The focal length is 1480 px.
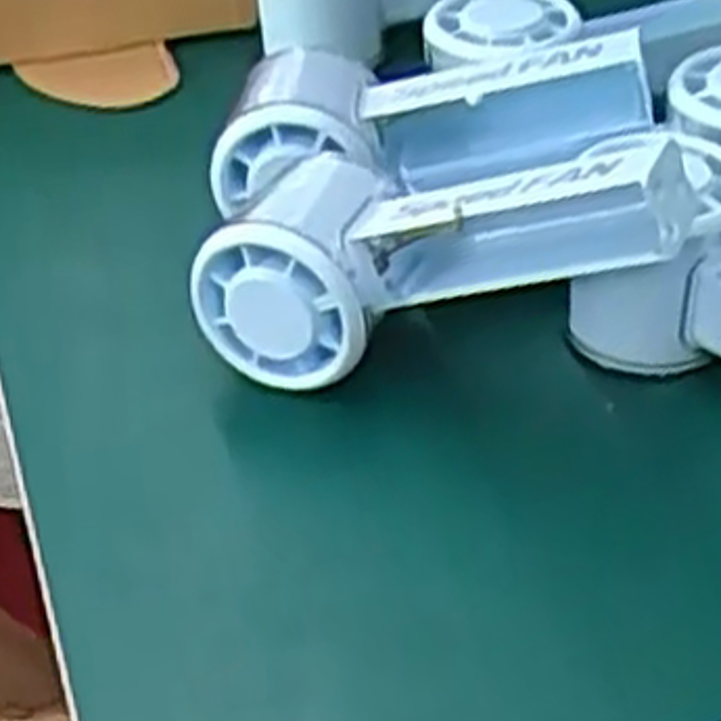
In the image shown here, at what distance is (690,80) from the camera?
0.509m

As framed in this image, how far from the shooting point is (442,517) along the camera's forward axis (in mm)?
428

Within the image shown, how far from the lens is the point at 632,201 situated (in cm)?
42.6

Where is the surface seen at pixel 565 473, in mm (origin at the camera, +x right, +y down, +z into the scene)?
(62, 34, 448)

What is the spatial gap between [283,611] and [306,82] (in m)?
0.208

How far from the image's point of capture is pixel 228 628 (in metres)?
0.404

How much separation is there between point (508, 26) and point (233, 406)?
18.1 cm

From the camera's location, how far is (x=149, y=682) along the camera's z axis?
396 millimetres

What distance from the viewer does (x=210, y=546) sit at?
0.437m

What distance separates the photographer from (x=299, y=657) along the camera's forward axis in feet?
1.267

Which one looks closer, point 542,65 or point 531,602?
point 531,602

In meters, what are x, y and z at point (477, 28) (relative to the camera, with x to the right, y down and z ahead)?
(0.043, -0.122, 0.552)

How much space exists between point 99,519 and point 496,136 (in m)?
0.188

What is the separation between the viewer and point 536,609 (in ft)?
1.376

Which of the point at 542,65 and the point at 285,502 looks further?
the point at 542,65

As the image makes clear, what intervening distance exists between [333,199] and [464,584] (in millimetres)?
124

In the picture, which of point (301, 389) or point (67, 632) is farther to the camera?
point (301, 389)

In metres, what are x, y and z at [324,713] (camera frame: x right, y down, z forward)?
(-0.009, 0.089, 0.369)

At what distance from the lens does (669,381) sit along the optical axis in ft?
1.549

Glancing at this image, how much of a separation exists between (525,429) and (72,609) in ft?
0.481
